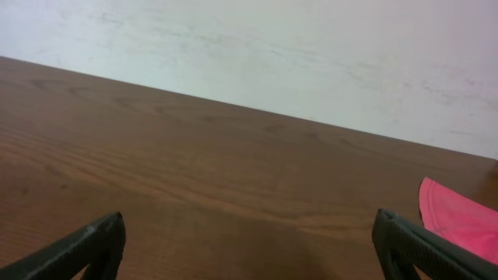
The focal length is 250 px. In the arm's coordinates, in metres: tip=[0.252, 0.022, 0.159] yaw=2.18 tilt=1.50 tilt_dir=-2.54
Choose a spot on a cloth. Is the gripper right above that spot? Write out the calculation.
Cloth: pixel (462, 221)
Spot straight below the gripper: below the image
Gap right in the image: about 0.349 m
Gap up in the image: about 0.206 m
Image right, in the arm's axes = (cos(yaw), sin(yaw)) = (cos(2.18), sin(2.18)) = (-0.572, 0.820)
Image up, in the arm's axes = (-sin(yaw), cos(yaw)) = (-0.820, -0.572)
Move = gap right * image right + gap up * image up = 0.349 * (-0.572, 0.820) + 0.206 * (-0.820, -0.572) = (-0.369, 0.168) m
Goal = tip + move = (0.252, 0.022) + (-0.369, 0.168) = (-0.117, 0.190) m
Length of the move = sqrt((-0.369)^2 + 0.168^2) = 0.405 m
Lined up (within 0.02 m)? 0.405 >= 0.02, so no
